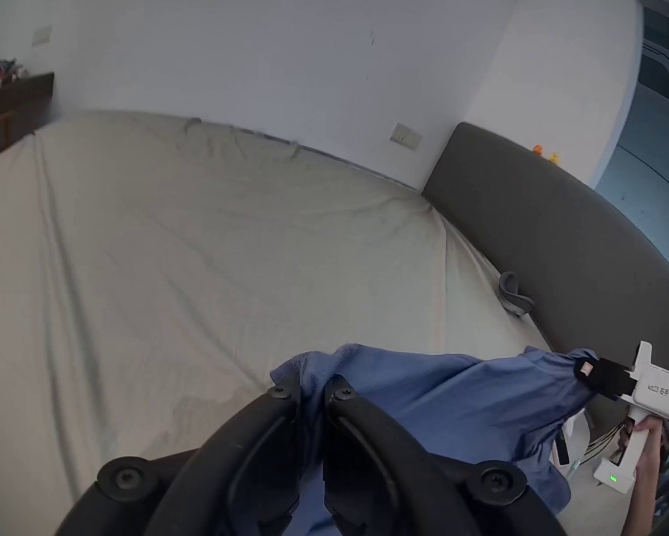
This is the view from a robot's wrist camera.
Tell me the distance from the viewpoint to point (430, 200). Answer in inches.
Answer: About 53.6 in.
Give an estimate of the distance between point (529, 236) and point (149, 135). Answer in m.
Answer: About 1.451 m.
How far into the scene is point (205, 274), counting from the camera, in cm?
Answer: About 35.1 cm.
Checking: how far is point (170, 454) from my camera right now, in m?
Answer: About 0.164 m.
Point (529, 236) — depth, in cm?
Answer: About 78.2 cm.
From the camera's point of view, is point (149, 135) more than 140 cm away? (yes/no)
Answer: No.
